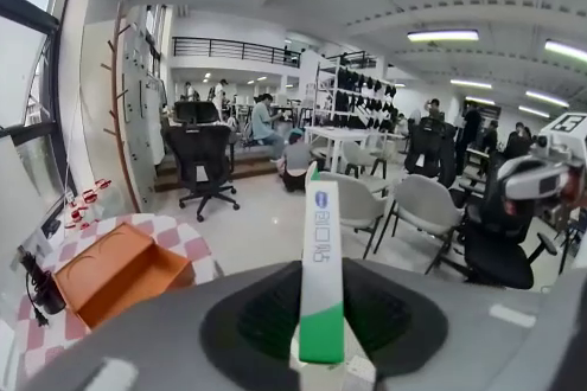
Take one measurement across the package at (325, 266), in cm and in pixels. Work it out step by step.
True span ≈ 2.2 cm
Edge pixels: (302, 266), (342, 266)
Span in pixels = 342 - 302 = 40 px
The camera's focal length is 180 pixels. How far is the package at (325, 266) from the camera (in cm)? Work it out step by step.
Depth = focal length · true span / span in pixels = 180 · 2.2 / 40 = 9.9 cm
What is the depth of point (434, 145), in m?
1.98
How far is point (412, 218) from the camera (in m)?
1.09
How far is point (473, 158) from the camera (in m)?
3.62
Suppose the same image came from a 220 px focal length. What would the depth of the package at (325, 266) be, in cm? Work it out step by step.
Depth = focal length · true span / span in pixels = 220 · 2.2 / 40 = 12.1 cm
